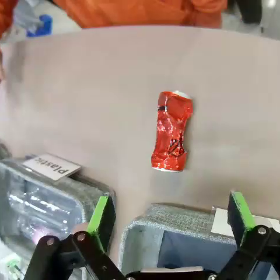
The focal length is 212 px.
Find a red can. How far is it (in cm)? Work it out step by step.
Position in the image: (172, 131)
Endpoints: (167, 170), (177, 90)
Apparent span = sqrt((177 - 167)^2 + (170 - 90)^2) = 81 px
True span: about 12.4 cm
Depth = focal length * true span / apparent span = 212 * 12.4 / 81 = 32.5 cm
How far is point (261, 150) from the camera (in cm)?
31.7
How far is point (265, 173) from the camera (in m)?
0.313
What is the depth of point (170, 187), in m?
0.356
